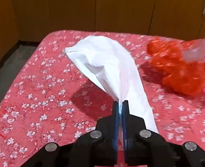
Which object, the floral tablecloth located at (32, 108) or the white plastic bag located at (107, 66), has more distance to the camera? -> floral tablecloth
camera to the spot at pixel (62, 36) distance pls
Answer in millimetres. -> 365
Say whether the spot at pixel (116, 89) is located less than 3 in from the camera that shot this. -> No.
